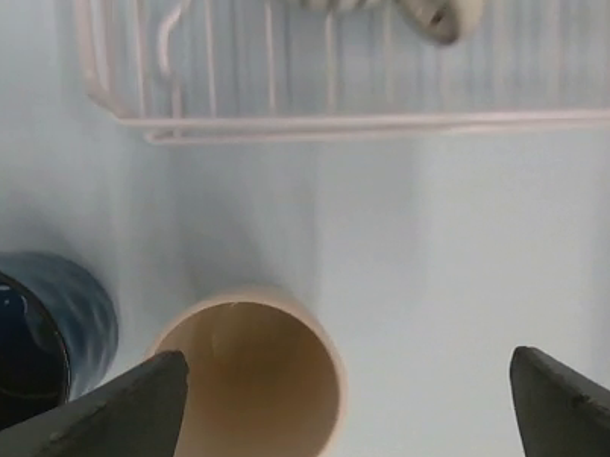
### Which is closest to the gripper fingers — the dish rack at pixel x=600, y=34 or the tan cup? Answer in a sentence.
Out of the dish rack and the tan cup, the TCP is closer to the tan cup.

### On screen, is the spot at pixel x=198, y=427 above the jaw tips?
No.

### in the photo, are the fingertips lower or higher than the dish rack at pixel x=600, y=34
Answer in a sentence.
The fingertips are lower in the photo.

